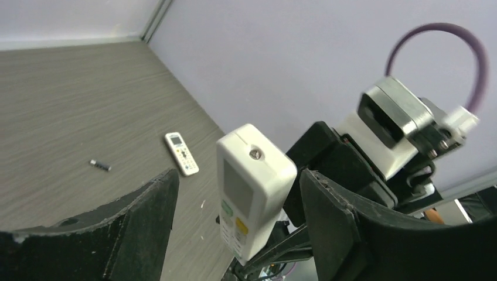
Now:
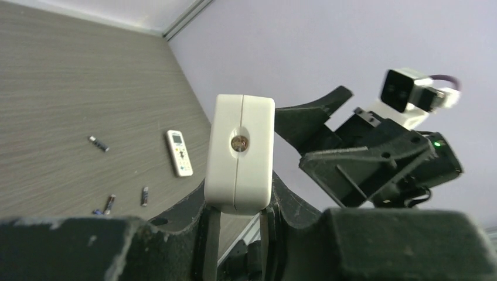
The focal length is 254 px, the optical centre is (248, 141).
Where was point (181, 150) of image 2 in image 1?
[182, 150]
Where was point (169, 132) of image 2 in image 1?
[167, 135]
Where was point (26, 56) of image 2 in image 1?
[11, 100]
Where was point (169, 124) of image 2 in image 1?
[166, 128]
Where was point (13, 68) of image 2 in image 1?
[1, 115]
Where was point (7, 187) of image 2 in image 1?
[26, 227]
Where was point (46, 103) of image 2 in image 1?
[42, 140]
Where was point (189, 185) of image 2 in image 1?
[198, 181]
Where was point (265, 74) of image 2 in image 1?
[249, 53]
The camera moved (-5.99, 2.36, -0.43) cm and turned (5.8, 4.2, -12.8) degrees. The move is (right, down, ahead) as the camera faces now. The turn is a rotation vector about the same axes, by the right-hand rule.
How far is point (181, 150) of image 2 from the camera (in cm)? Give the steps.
In image 1: (182, 150)
Lens distortion: small
Corrected for the turn = (182, 150) rotated by (-5.8, -4.2, 12.8) degrees = (158, 159)
Parallax in x = 158 - 181 = -23 px
Pixels from centre = 158 - 248 = -90 px
Depth = (focal length * move right - pixels from centre * move ahead) / parallax = (254 * (-5.99) - (-90) * (-0.43)) / (-23) = (-1521.46 - 38.7) / (-23) = -1560.16 / (-23) = 67.8 cm
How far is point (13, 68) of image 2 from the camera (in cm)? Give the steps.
In image 1: (1, 115)
Lens distortion: small
Corrected for the turn = (1, 115) rotated by (-5.8, -4.2, 12.8) degrees = (-23, 80)
Parallax in x = -23 - 13 = -36 px
Pixels from centre = -23 - 248 = -271 px
Depth = (focal length * move right - pixels from centre * move ahead) / parallax = (254 * (-5.99) - (-271) * (-0.43)) / (-36) = (-1521.46 - 116.53) / (-36) = -1637.99 / (-36) = 45.5 cm
